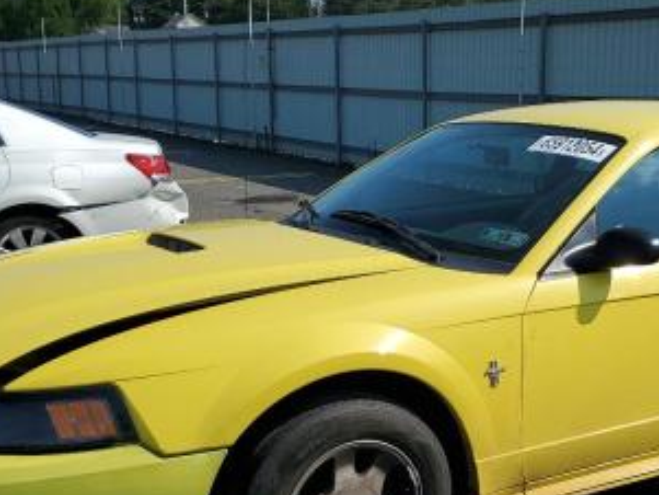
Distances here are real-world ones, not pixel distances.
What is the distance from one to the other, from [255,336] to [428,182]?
1.42 meters

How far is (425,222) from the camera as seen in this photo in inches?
160

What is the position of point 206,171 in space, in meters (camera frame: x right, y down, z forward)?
(-2.08, -1.28, 19.94)

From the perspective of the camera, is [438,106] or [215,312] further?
[438,106]

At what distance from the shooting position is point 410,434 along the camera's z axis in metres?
3.29

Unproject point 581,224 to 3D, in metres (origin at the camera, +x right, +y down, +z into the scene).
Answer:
(0.84, -0.08, 3.69)

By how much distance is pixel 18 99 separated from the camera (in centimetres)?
4704

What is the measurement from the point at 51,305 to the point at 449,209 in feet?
4.83

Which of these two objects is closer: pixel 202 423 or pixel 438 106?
pixel 202 423

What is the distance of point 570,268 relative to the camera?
3593 millimetres

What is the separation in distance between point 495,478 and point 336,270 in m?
0.84

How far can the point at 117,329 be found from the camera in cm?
318

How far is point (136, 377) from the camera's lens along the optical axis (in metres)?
3.04

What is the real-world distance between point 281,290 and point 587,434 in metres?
1.14

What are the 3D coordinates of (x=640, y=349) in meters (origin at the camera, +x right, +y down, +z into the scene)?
(1.05, 0.34, 3.70)

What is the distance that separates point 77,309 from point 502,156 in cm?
175

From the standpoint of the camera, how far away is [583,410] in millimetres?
3612

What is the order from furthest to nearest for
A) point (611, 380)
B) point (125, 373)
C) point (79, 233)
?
point (79, 233), point (611, 380), point (125, 373)

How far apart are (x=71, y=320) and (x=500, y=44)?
14.3 m

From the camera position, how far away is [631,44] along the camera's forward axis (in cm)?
1425

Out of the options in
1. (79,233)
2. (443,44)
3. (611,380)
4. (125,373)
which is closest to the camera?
(125,373)

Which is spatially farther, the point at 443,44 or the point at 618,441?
the point at 443,44

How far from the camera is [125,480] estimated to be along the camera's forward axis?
2981mm
